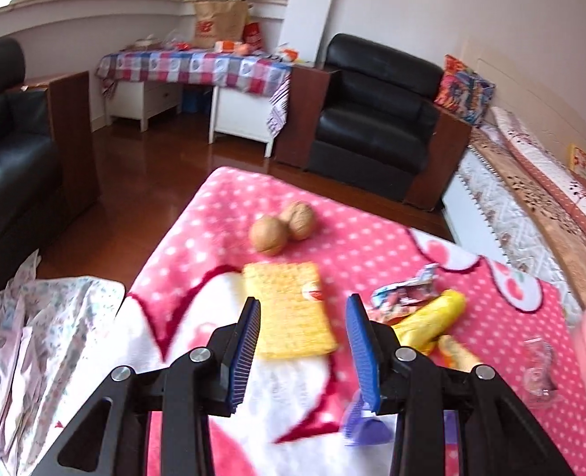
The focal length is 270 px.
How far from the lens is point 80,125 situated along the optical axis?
2.185 ft

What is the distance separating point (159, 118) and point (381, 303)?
6.593ft

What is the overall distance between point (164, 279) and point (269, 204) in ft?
0.435

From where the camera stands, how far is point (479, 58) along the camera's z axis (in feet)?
3.873

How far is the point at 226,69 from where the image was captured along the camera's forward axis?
45.43 inches

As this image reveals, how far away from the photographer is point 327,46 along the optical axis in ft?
4.670

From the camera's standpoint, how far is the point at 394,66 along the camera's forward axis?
53.14 inches

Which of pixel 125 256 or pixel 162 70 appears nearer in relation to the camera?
pixel 125 256

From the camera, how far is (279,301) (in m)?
0.190

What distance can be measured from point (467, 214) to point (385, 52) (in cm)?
111.7

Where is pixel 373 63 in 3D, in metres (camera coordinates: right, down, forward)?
(0.481, -1.066, 1.375)

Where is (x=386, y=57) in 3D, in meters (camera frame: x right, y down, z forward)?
(0.565, -1.108, 1.346)

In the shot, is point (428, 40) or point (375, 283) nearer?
point (375, 283)

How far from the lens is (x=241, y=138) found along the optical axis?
5.217ft

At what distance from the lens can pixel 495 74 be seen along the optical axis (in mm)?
1193

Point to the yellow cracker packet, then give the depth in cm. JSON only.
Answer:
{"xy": [290, 311], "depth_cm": 18.5}

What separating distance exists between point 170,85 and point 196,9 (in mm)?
559

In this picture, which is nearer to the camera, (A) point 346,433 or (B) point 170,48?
(A) point 346,433
